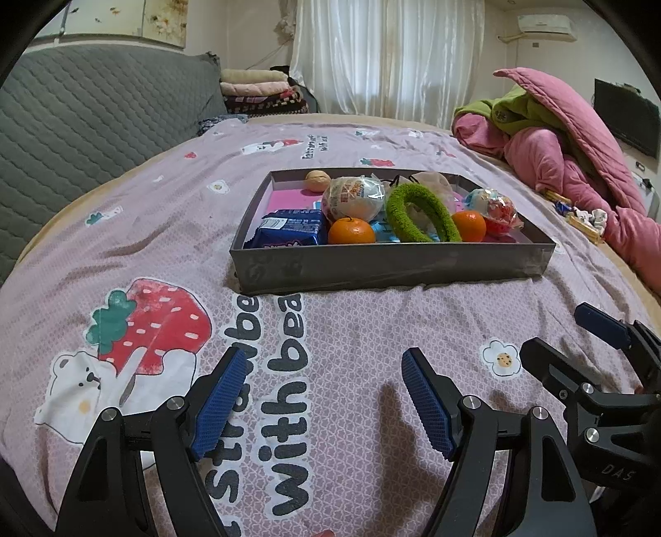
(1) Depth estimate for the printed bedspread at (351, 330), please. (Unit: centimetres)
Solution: about 15.8 centimetres
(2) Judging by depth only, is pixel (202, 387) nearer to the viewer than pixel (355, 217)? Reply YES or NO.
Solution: YES
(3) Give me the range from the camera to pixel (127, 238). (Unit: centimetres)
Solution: about 24.1 centimetres
